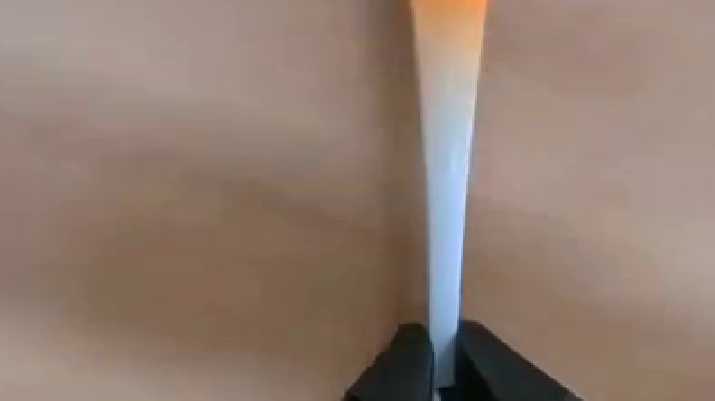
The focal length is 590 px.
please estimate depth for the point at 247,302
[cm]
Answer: 11.4 cm
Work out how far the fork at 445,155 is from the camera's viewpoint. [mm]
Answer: 107 mm
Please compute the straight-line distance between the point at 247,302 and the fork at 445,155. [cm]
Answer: 4.7 cm
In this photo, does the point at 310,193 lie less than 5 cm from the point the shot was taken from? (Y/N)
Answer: N
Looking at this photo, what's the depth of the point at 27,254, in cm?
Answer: 11.2 cm
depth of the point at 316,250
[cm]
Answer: 11.2 cm
